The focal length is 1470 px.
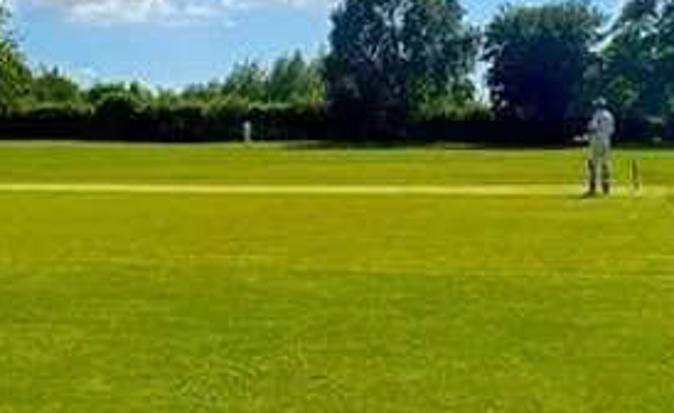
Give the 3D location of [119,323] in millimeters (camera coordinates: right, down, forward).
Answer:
(-2194, 1173, 14934)

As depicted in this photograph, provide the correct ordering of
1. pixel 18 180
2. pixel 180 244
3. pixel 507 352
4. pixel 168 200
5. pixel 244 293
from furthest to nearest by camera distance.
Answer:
pixel 18 180 → pixel 168 200 → pixel 180 244 → pixel 244 293 → pixel 507 352

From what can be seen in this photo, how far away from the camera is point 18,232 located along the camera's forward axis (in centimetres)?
2535

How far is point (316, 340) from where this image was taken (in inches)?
552

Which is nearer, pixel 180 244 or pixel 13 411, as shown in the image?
pixel 13 411

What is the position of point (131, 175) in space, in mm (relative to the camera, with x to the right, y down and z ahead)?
(-6976, -1045, 49975)

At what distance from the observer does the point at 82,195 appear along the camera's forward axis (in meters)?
37.2

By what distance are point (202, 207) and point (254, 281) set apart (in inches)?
543

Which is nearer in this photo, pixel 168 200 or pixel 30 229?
pixel 30 229

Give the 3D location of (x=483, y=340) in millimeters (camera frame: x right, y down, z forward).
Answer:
(1379, 1259, 14042)

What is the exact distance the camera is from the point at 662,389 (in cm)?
1181

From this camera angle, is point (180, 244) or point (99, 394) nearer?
point (99, 394)

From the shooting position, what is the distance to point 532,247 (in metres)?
22.8

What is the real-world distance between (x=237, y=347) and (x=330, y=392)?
6.91 ft

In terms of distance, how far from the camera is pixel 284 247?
887 inches

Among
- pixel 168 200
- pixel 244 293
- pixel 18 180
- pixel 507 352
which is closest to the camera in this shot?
pixel 507 352

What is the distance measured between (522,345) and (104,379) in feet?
13.0

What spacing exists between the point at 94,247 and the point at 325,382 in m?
11.1

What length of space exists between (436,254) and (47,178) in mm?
29581

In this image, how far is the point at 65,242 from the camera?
2340 cm

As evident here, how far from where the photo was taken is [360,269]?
19599 mm

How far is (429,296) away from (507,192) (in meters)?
21.6

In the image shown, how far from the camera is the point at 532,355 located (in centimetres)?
1327
